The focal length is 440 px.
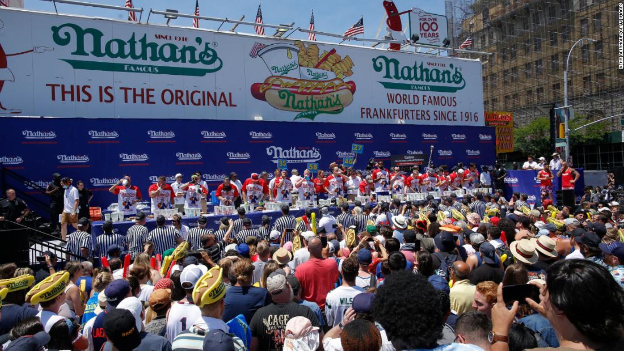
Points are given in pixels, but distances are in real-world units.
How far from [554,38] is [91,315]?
5302cm

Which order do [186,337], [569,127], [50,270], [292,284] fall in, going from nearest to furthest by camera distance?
[186,337] → [292,284] → [50,270] → [569,127]

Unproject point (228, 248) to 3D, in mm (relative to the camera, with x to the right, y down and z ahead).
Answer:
(-1248, 1092, 6629)

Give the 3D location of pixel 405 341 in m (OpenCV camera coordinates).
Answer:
(0.50, 0.89, 2.37)

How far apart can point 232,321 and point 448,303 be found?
1.70 meters

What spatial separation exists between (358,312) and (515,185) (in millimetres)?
19228

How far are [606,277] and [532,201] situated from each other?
1935 centimetres

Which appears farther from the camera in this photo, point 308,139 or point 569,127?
point 569,127

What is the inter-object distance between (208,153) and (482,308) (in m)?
14.5

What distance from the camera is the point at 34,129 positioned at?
14062 millimetres

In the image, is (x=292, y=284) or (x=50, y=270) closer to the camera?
(x=292, y=284)

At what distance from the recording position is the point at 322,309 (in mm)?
5109

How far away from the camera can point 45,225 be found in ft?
40.1

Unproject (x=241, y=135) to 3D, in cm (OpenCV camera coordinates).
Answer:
(-280, -158, 1762)

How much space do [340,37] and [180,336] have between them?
1943 cm

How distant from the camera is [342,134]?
20062 mm

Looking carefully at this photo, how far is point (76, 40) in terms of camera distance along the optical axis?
15.7m

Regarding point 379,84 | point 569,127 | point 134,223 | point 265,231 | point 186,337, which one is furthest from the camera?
point 569,127

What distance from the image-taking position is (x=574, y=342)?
2111mm

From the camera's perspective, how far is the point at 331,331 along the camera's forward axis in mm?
3371

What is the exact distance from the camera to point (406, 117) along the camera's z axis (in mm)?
23453

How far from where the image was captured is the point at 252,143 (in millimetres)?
17844

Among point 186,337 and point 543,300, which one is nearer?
point 543,300
